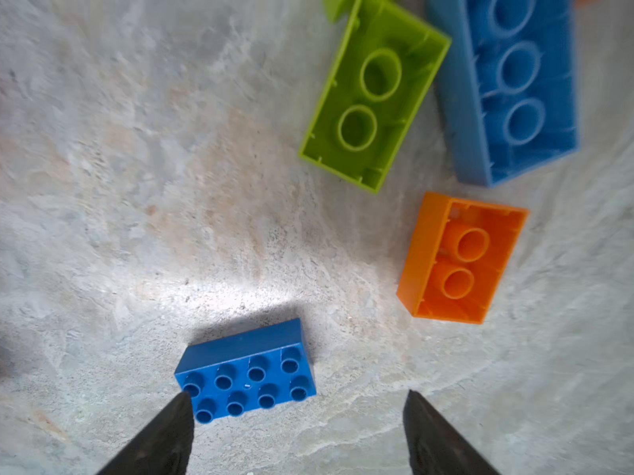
Measured point to point, the point at column 20, row 384 and the loose blue brick at column 251, row 376 are fourteen centimetres apart.
distance from the point at column 521, row 265 to the point at column 156, row 271 is roughly eighteen centimetres
The depth at the point at column 521, row 265 is fourteen centimetres.
